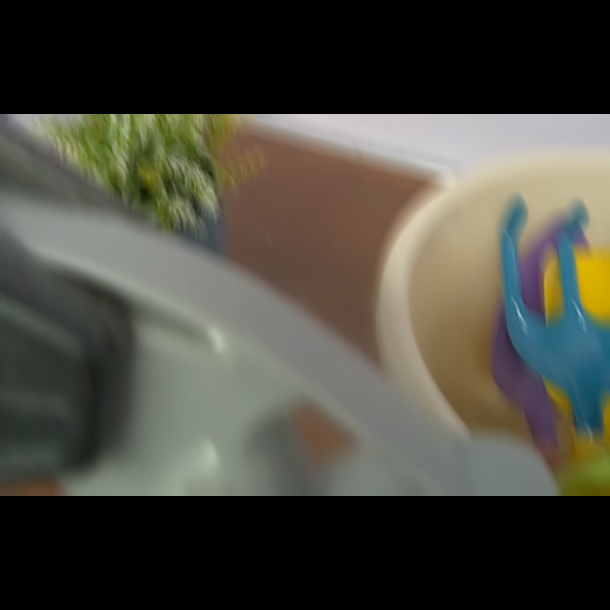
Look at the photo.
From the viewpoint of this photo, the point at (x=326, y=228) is 58 cm away.
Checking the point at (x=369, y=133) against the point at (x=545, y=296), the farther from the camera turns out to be the point at (x=369, y=133).
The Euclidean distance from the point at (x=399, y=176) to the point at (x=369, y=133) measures 6 cm.
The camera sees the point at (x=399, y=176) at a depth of 64 cm.
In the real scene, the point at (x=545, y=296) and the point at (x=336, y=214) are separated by 31 cm, point to point.
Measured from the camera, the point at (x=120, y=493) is 7 cm away.
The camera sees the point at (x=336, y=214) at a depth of 59 cm.
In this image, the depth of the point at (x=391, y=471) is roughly 7 cm.
